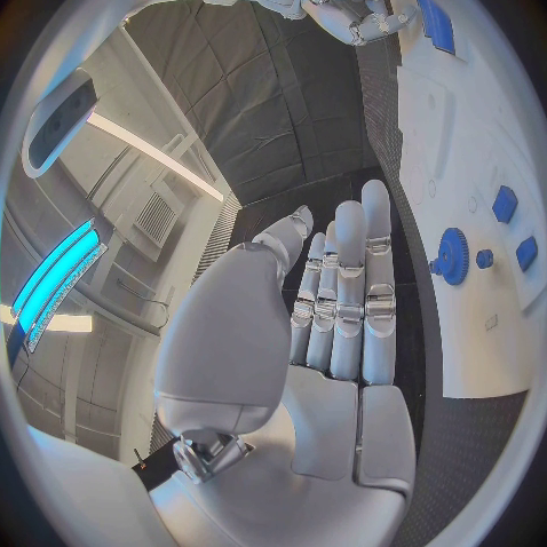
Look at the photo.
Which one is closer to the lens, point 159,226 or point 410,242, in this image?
point 410,242

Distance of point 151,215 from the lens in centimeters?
148.5

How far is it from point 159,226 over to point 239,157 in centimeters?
132.3

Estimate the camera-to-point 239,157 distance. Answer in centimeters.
104.4

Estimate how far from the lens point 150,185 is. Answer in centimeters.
134.5

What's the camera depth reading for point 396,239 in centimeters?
70.0

